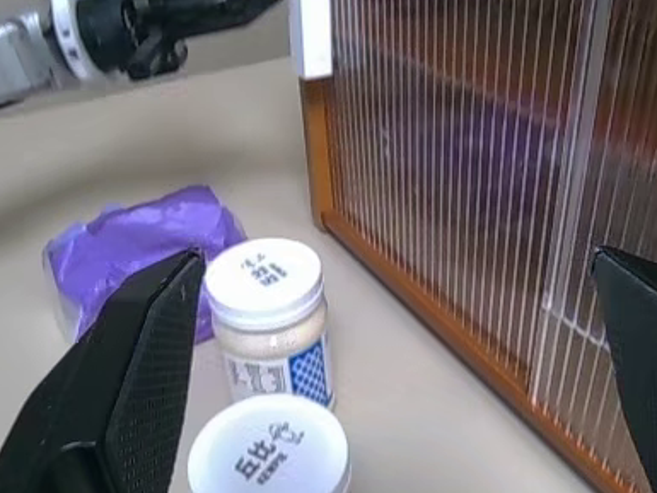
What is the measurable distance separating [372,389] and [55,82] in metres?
0.268

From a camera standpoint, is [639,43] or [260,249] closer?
[639,43]

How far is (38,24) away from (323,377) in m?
0.269

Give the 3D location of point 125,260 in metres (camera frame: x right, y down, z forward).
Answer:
(-0.105, 0.007, 0.350)

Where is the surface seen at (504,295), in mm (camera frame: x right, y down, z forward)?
(76, 21, 291)

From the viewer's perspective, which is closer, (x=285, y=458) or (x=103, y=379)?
(x=103, y=379)

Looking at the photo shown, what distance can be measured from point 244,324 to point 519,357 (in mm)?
121

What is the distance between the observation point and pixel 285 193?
19.62 inches

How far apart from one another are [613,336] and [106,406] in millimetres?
73

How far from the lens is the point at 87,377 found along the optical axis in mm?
75

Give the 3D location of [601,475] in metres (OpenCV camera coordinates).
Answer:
(0.107, 0.090, 0.262)

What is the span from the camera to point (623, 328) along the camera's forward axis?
98 millimetres

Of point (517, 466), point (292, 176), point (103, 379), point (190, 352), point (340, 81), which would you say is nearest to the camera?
point (103, 379)

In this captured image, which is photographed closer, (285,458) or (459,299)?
(285,458)

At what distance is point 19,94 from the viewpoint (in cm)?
40.8

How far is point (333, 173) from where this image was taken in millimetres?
420

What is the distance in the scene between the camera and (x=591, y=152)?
22.5cm

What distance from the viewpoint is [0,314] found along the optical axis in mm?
407

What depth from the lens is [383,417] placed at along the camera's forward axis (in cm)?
31.9

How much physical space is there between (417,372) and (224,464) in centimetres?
15.5

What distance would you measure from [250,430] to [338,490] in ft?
0.112

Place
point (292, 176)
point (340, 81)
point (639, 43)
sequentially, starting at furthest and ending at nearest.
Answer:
point (292, 176)
point (340, 81)
point (639, 43)

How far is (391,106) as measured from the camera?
13.20 inches
